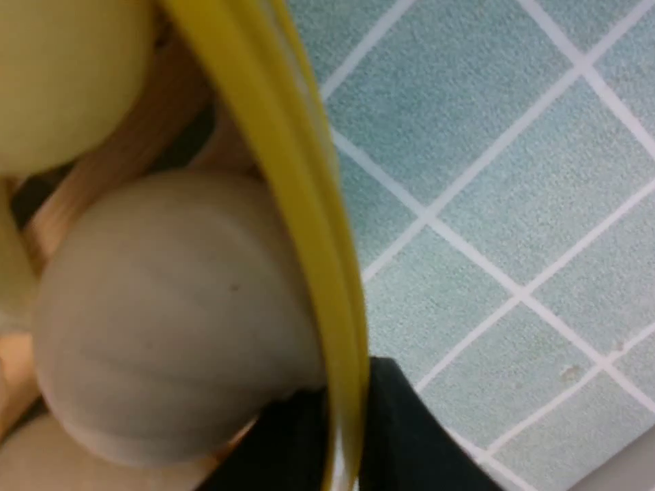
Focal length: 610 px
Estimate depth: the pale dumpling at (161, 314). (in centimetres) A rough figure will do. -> Approximately 9 centimetres.
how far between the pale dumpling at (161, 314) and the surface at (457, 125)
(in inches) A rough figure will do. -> I'd say 3 inches.
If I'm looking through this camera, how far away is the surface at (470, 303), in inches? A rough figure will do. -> It's about 6 inches away.
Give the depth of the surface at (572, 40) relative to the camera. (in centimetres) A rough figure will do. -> Looks like 13 centimetres.
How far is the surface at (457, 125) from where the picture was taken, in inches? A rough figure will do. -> That's 5 inches.
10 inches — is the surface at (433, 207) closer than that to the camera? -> yep
